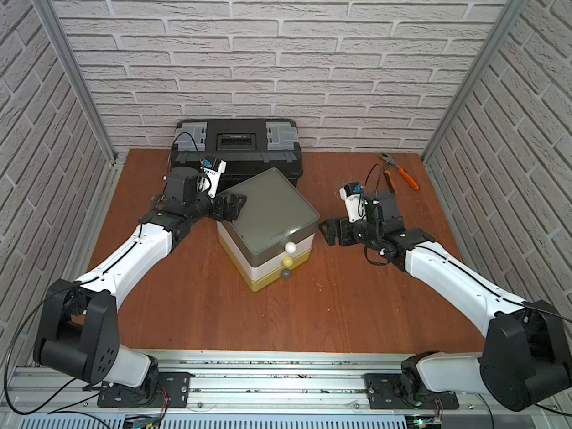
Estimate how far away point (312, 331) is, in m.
0.85
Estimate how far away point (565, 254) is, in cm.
71.0
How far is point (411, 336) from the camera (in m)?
0.84
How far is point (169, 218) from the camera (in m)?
0.63
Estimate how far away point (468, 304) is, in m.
0.49
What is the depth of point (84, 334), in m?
0.43
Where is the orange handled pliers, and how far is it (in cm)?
(387, 168), 119.7 cm
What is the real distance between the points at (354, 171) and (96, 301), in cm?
97.3
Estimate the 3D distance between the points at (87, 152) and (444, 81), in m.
1.17
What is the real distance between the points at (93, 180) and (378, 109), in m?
1.01
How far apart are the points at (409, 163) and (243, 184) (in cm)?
70.8
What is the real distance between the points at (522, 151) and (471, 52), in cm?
33.2
